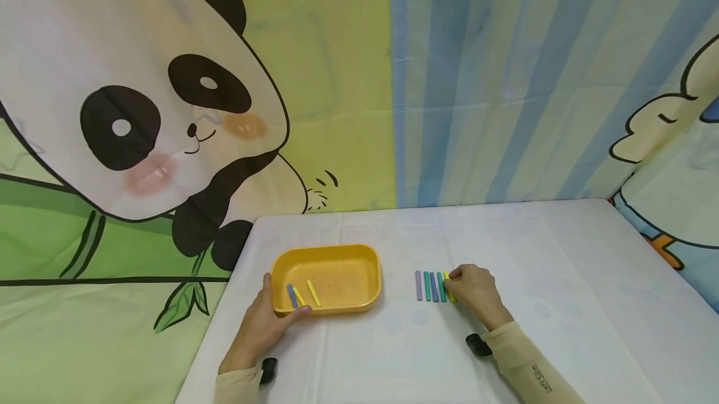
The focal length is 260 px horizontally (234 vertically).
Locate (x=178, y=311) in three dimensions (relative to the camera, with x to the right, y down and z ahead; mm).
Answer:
(-355, 233, 508)

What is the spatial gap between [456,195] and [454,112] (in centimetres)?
28.0

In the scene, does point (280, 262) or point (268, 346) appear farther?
point (280, 262)

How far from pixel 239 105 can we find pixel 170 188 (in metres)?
0.230

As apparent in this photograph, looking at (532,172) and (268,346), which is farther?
(532,172)

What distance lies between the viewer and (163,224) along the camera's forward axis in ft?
1.651

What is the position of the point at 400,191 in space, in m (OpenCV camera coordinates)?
(0.105, -0.035, 0.720)

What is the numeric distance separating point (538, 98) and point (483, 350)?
52.5cm

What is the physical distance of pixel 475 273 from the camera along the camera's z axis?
502mm

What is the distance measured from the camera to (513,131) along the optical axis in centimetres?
55.8

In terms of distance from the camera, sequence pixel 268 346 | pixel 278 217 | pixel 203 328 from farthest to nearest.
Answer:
pixel 278 217 → pixel 203 328 → pixel 268 346

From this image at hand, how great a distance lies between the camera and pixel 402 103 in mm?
517

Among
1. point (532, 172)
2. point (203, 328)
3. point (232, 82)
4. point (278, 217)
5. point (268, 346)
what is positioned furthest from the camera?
point (278, 217)

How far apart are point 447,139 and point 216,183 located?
21.17 inches

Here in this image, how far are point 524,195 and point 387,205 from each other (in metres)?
0.374

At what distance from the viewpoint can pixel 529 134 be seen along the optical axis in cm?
56.8

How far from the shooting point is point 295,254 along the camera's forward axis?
650 millimetres

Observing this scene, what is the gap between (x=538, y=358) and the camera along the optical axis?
1.258 feet

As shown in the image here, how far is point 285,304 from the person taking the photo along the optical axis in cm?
58.4

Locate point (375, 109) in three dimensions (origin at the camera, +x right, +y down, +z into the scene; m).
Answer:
(0.026, -0.206, 0.525)

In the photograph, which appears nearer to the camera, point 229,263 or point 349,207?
point 229,263

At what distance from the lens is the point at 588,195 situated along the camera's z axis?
725 millimetres

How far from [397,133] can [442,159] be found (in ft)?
0.427
